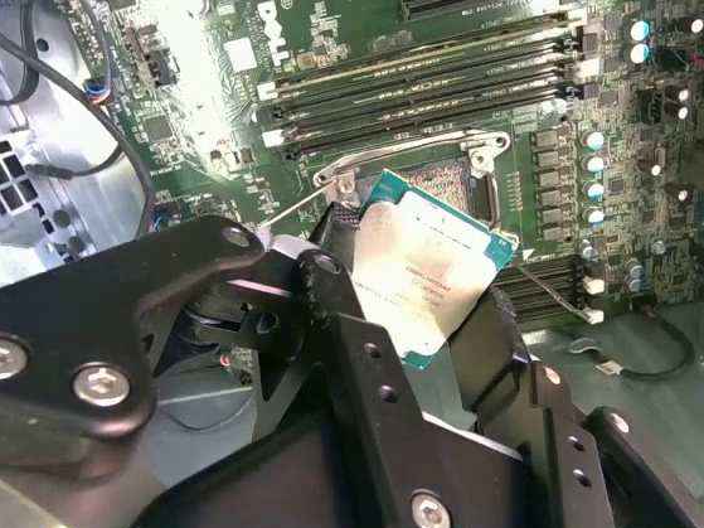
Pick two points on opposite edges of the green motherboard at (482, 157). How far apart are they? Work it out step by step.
Physical size: about 28.2 cm
Edge pixels: (144, 157), (685, 157)
Size in pixels = 685 - 144 = 541 px
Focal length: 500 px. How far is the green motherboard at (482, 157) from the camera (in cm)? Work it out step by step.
Depth = focal length * physical size / size in pixels = 500 * 28.2 / 541 = 26.1 cm
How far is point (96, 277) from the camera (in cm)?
7.8
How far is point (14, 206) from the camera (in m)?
0.260
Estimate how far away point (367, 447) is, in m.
0.069
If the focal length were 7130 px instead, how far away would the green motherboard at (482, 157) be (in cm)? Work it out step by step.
Depth = focal length * physical size / size in pixels = 7130 * 28.2 / 541 = 371.7 cm
